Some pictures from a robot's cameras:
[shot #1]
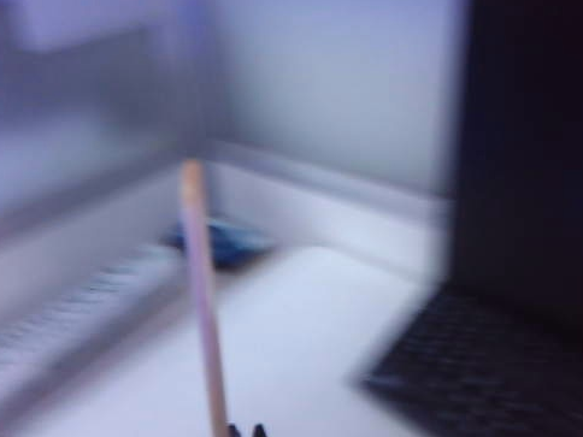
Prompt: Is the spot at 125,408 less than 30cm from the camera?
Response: no

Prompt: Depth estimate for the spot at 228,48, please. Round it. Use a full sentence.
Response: The spot at 228,48 sits 75cm from the camera.

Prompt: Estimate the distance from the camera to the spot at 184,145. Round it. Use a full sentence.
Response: The spot at 184,145 lies at roughly 82cm from the camera.

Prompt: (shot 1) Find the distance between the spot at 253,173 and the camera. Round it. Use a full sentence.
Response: The camera is separated from the spot at 253,173 by 80cm.

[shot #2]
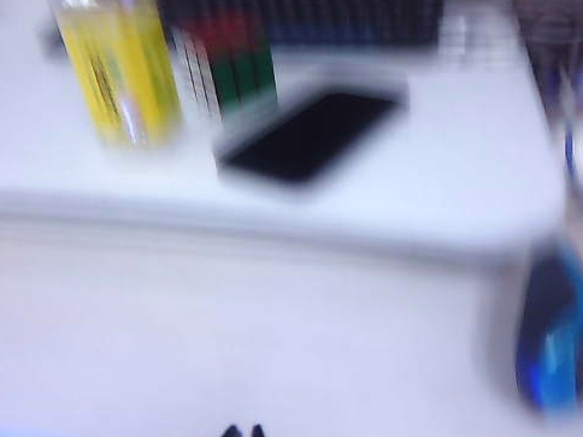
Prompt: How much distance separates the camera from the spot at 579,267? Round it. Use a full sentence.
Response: From the viewpoint of this photo, the spot at 579,267 is 27cm away.

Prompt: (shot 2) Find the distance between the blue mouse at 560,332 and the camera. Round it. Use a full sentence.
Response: The range from the camera to the blue mouse at 560,332 is 24cm.

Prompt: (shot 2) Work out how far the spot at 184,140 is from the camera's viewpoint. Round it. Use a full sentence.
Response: The camera is separated from the spot at 184,140 by 41cm.

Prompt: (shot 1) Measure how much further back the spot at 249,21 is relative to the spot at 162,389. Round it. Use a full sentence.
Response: The depth gap between the spot at 162,389 and the farther spot at 249,21 is 16cm.

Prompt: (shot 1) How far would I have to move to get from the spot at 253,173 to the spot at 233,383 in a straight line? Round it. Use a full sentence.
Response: A string stretched from the spot at 253,173 to the spot at 233,383 would measure 34cm.

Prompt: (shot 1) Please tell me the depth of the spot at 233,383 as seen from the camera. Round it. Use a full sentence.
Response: The spot at 233,383 sits 54cm from the camera.

